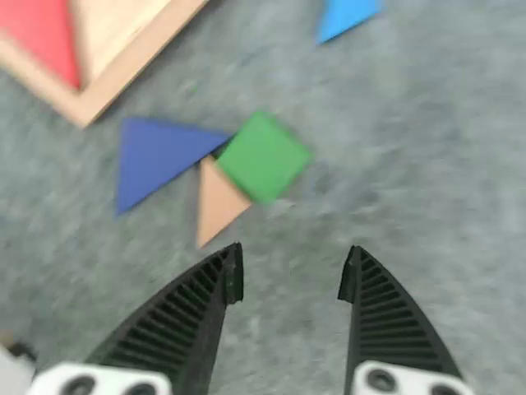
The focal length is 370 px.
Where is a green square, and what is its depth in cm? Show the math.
Pixel: (263, 157)
Endpoints: (237, 186), (288, 131)
Span in pixels = sqrt((288 - 237)**2 + (186 - 131)**2) = 75 px
Physical span ~ 3.8 cm
Depth = focal length * physical span / span in pixels = 370 * 3.8 / 75 = 18.7 cm
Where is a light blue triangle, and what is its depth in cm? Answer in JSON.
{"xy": [346, 16], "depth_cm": 18.1}
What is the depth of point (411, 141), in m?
0.22
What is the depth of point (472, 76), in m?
0.22
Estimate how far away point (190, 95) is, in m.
0.18
